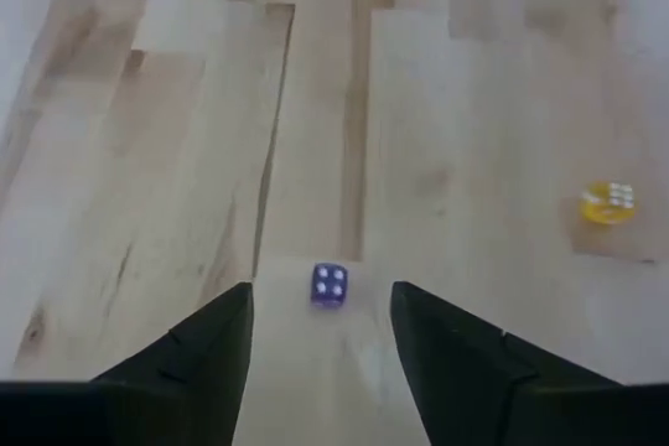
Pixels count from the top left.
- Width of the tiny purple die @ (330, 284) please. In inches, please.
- 0.6 inches
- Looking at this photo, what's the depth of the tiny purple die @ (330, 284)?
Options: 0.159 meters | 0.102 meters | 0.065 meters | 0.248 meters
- 0.159 meters
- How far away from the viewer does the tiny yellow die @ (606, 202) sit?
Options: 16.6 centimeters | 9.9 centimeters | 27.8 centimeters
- 16.6 centimeters
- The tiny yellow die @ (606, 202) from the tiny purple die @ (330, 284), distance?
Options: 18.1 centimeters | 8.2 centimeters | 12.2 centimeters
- 12.2 centimeters
